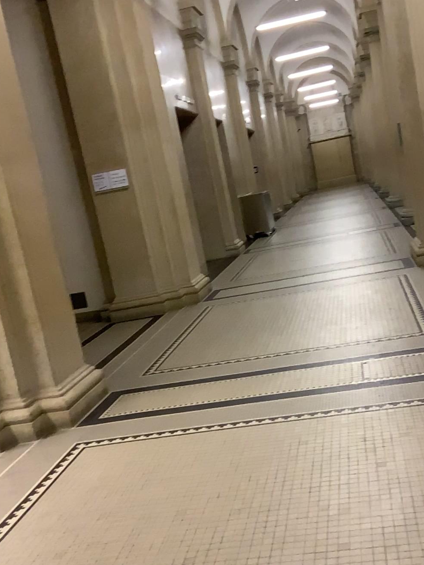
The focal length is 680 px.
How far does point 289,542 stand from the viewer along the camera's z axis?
2668mm

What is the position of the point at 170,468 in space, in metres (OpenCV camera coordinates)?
(-0.22, 0.99, 3.64)

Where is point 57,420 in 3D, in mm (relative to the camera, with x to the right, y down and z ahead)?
(-1053, 945, 4727)

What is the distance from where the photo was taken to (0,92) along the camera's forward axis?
15.1 feet

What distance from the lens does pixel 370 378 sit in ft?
14.5

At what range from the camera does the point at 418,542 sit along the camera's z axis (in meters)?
2.48

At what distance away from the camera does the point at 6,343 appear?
15.3 feet

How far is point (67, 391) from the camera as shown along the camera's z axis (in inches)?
188

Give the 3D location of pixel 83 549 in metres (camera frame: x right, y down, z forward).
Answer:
(-0.55, 1.14, 2.96)

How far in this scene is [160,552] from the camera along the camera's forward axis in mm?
2801

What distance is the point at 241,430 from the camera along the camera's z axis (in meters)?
4.01

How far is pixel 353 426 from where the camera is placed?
3.71 m
